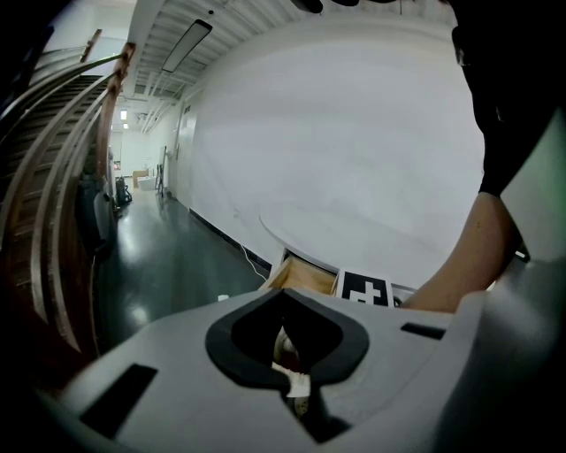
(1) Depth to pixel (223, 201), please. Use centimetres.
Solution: 146.5
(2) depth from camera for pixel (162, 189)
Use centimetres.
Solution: 259.4
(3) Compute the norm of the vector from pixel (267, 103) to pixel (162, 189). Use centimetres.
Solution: 328.3
